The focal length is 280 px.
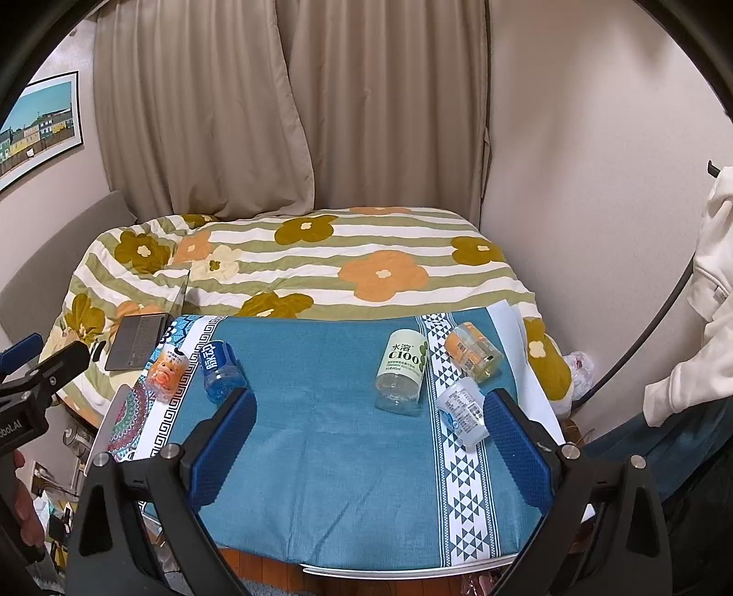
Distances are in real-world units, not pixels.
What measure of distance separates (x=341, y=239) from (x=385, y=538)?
1003 mm

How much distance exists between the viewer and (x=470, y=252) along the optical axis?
0.996 meters

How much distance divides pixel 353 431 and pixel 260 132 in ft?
4.415

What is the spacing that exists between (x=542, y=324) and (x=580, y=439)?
1.474ft

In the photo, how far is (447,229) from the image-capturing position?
1162mm

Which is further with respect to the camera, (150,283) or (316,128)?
(316,128)

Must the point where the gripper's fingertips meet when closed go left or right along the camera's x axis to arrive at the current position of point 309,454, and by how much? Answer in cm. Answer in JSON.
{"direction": "left", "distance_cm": 7.5}

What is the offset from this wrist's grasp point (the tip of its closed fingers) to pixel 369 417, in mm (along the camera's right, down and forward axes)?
(3, 105, 231)

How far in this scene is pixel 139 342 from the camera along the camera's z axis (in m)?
0.695

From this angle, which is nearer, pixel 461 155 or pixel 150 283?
pixel 150 283

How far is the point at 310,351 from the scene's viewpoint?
1.480 feet

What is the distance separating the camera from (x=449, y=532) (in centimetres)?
23.5

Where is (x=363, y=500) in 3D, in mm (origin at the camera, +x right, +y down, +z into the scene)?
(-4, 219, 273)

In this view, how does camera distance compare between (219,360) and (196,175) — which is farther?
(196,175)

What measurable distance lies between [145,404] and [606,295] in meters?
1.116

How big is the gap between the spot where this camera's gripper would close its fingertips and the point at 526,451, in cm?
7.7

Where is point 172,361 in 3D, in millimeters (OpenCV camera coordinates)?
(-315, 80, 371)

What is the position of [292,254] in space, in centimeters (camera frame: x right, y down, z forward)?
(-28.2, -22.0, 102.6)

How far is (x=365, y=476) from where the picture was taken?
0.298m

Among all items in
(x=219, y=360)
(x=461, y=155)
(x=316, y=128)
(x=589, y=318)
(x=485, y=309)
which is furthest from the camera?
(x=461, y=155)

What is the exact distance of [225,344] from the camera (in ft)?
1.295

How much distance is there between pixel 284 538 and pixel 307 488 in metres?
0.073

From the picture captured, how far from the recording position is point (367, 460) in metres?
0.313

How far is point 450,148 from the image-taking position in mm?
1253

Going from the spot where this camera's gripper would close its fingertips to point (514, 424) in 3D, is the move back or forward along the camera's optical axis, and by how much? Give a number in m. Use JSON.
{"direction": "back", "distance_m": 0.047}

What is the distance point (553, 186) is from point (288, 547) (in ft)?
3.846

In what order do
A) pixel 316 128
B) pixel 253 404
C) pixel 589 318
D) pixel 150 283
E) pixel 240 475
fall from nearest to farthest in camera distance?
pixel 253 404, pixel 240 475, pixel 589 318, pixel 150 283, pixel 316 128
